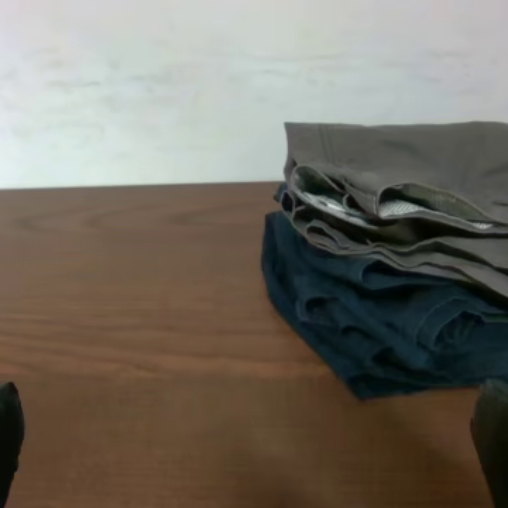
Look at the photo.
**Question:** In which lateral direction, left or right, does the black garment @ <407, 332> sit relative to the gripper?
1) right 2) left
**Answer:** 1)

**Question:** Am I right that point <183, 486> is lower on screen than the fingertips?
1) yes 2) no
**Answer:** 1)

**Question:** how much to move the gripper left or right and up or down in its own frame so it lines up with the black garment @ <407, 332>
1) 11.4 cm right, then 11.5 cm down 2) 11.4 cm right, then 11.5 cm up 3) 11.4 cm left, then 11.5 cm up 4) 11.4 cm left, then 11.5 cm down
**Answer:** 1)

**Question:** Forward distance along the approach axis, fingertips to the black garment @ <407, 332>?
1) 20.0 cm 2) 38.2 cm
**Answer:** 1)

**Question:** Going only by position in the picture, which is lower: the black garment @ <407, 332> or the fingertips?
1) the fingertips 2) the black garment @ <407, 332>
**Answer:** 1)

